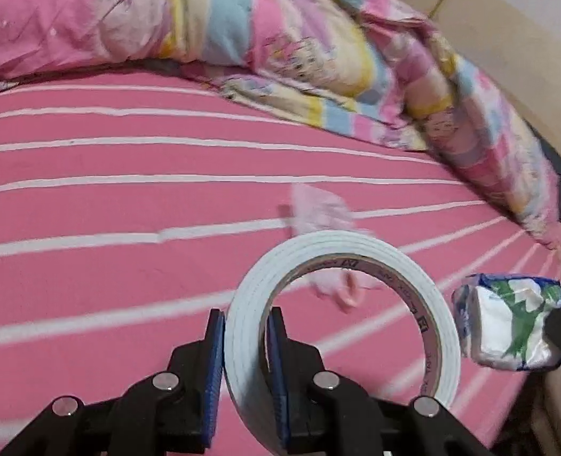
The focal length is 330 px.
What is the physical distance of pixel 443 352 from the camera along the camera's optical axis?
122 mm

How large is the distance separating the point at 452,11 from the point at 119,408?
227.4 cm

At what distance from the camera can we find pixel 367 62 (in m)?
0.571

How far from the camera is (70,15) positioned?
0.297 metres

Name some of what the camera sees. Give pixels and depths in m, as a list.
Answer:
- pink striped bed (61,262): 0.201 m
- white tape roll (355,252): 0.143 m

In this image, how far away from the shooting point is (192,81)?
47.7 cm

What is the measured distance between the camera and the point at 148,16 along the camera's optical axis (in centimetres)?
36.7

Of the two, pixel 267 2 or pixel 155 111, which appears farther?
pixel 267 2

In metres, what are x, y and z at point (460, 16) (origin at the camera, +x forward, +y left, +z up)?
(1.465, -1.128, 1.270)

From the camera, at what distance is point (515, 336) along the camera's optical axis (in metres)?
0.133

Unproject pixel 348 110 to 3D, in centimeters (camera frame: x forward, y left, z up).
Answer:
(59.0, -13.2, 22.3)

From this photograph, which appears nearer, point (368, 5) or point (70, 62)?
point (70, 62)

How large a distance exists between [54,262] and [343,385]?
0.716ft

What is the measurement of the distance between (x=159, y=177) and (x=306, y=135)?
0.279 meters

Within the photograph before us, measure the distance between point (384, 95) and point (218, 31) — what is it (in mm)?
368

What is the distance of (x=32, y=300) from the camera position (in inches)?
6.81

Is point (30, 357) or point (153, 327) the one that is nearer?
point (30, 357)

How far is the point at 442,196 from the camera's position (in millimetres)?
636
